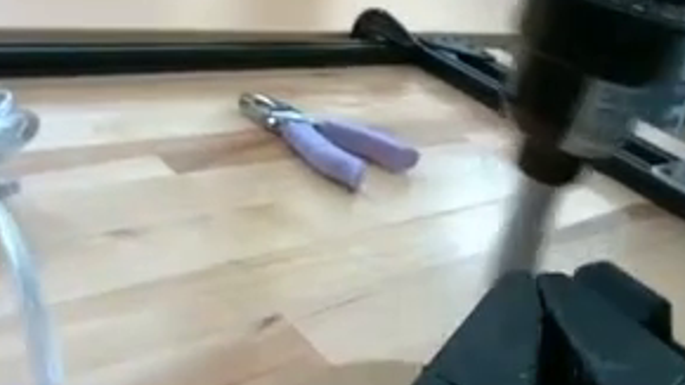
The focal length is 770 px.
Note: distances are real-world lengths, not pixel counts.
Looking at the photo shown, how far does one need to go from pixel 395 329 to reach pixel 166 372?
0.109m

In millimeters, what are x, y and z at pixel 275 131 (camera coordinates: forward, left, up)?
(554, 45, 44)

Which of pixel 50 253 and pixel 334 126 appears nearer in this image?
pixel 50 253

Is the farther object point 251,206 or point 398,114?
point 398,114

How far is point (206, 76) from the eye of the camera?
0.627 meters

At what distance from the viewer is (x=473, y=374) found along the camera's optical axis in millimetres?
72

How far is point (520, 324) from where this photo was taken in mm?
84

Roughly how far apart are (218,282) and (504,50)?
0.672 m

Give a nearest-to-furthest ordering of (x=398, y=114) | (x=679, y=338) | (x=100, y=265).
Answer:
(x=100, y=265)
(x=679, y=338)
(x=398, y=114)

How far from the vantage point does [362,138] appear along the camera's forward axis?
0.538 meters

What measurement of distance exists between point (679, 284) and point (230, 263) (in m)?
0.287

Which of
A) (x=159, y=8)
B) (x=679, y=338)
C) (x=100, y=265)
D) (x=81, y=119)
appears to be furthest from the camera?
(x=159, y=8)

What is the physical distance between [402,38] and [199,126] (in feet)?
0.933

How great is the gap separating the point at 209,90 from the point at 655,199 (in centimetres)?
35.9

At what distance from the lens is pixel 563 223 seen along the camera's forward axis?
0.520m

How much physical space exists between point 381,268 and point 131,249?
0.421 feet

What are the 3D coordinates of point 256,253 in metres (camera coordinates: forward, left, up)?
(0.416, 0.043, -0.032)

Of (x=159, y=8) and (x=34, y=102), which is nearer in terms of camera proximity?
(x=34, y=102)

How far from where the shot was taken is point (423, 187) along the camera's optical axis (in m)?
0.527

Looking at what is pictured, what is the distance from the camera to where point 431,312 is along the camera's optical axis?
0.398m

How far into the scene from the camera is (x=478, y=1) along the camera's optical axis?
1.116 m

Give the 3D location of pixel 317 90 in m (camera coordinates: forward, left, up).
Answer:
(0.649, 0.019, 0.085)

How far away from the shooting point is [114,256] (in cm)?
39.1
